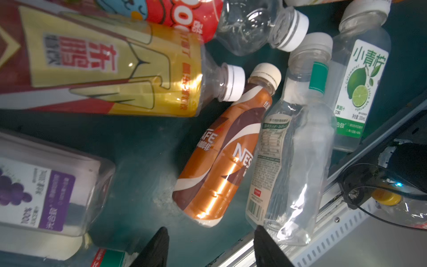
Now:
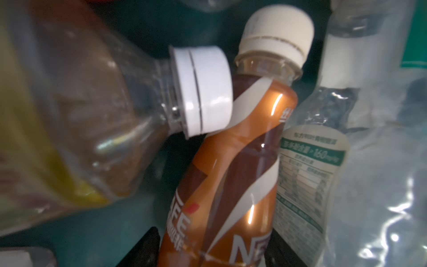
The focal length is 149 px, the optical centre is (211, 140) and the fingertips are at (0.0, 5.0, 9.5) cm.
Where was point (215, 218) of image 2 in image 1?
[230, 134]
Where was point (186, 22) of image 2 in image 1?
[228, 57]
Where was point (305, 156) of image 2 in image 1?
[274, 129]
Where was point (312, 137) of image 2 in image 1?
[277, 120]
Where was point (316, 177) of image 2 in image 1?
[278, 135]
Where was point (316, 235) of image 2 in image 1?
[277, 165]
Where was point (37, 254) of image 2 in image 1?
[106, 162]
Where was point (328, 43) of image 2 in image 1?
[286, 80]
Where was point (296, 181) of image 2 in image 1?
[269, 141]
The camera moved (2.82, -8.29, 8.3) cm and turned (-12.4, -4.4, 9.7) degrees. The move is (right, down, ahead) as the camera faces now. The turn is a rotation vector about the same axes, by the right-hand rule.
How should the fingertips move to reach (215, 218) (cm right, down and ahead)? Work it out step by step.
Match in image 1: (230, 134)
Lens distortion: small
With the camera's turn undone = (230, 134) rotated by (12.4, 4.4, -9.7) degrees = (238, 96)
Disparity in y = 96 − 218 = -122 px
Pixels from centre = 96 − 140 = -44 px
Depth = (focal length × move down − pixels from centre × move ahead) / disparity = (149 × (-8.29) − (-44) × 8.3) / (-122) = (-1235.21 − (-365.2)) / (-122) = -870.01 / (-122) = 7.1 cm
Right of the camera ≈ 0.2 cm
Down from the camera ≈ 3.5 cm
From the fingertips = (right, down, depth) − fingertips = (0.2, 3.5, 7.1) − (0.0, 5.0, 9.5) = (0.2, -1.5, -2.4) cm
Is that point where the fingertips would close? no
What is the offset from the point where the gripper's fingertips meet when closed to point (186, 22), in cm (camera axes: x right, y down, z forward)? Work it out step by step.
Match in image 1: (228, 57)
Lens distortion: small
With the camera's turn undone = (228, 57) rotated by (12.4, 4.4, -9.7) degrees = (224, 4)
Disparity in x = 224 − 186 = 38 px
Pixels from centre = 224 − 211 = 13 px
Depth = (focal length × move right − pixels from centre × move ahead) / disparity = (149 × 2.82 − 13 × 8.3) / 38 = (420.18 − 107.9) / 38 = 312.28 / 38 = 8.2 cm
Right of the camera ≈ -1.4 cm
Down from the camera ≈ -6.1 cm
From the fingertips = (right, down, depth) − fingertips = (-1.4, -6.1, 8.2) − (0.0, 5.0, 9.5) = (-1.4, -11.1, -1.3) cm
Is that point where the fingertips would close? no
